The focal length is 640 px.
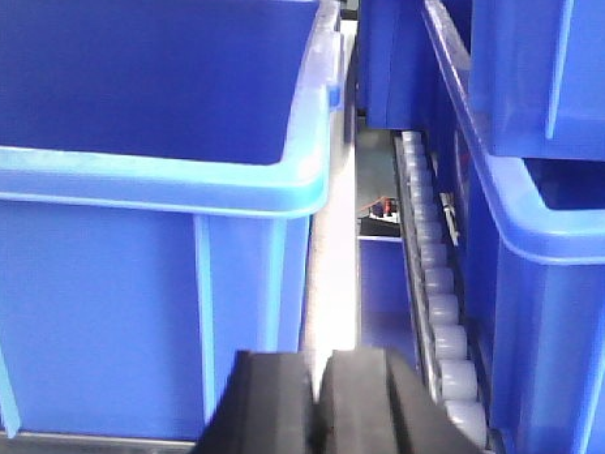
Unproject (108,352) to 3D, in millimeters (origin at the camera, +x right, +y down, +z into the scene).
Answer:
(-89, 58, 300)

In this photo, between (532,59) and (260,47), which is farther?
(260,47)

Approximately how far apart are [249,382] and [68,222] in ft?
0.601

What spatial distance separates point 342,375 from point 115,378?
9.18 inches

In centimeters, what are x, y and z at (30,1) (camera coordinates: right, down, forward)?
(-22.7, -18.9, 54.2)

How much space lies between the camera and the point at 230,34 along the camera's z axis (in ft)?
1.767

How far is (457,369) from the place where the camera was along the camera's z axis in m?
0.422

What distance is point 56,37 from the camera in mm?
553

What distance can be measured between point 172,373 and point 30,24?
1.261 feet

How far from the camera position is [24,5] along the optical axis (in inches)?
21.43

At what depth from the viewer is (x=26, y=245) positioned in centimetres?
26.7

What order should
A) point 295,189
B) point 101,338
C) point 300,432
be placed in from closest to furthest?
point 300,432
point 295,189
point 101,338

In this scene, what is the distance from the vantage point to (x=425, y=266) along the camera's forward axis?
22.03 inches

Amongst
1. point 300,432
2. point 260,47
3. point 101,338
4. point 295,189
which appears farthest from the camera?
point 260,47

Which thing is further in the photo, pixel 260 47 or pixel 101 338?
pixel 260 47

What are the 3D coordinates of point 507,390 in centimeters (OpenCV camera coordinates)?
(11.1, 8.9, 35.0)

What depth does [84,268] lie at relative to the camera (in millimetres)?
273

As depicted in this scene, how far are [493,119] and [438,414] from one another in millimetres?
258

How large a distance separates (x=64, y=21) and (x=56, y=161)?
36.0cm

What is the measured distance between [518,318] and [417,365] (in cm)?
14.8

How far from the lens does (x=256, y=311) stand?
0.918ft

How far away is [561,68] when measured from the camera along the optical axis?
29.1cm

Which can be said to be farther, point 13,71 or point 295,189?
point 13,71
